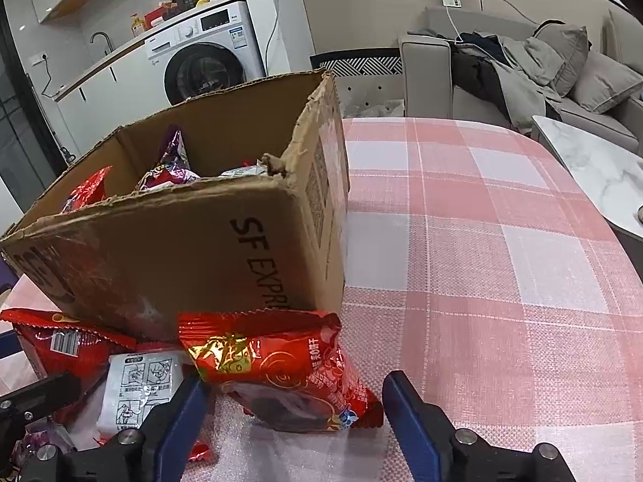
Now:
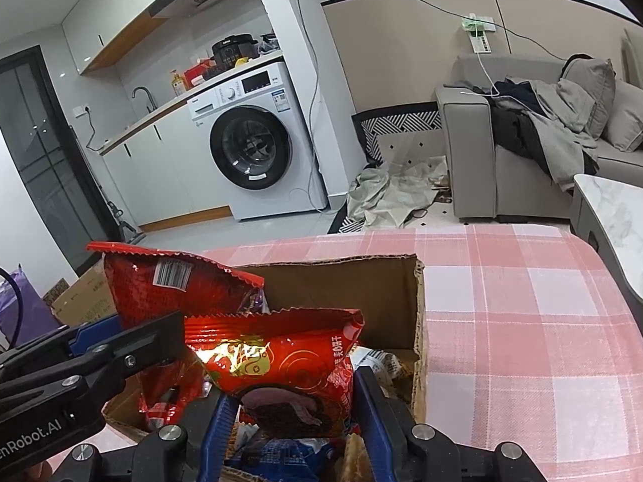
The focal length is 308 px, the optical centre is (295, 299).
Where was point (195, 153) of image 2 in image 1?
[149, 91]
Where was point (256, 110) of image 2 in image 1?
[213, 47]
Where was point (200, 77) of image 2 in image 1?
[159, 18]
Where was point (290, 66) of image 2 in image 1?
[250, 6]
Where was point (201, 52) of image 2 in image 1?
out of view
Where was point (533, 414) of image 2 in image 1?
[479, 248]
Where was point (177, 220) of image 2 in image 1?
hidden
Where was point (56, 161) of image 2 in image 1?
[11, 110]
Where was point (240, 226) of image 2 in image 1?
hidden
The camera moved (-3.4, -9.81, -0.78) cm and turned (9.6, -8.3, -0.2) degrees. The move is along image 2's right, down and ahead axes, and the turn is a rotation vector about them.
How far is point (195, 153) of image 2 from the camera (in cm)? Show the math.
In image 1: (149, 91)
Lens distortion: too large to triangulate
Estimated depth ≈ 200.1 cm
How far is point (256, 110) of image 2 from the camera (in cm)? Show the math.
In image 1: (213, 47)
Lens distortion: too large to triangulate
Estimated depth ≈ 153.9 cm
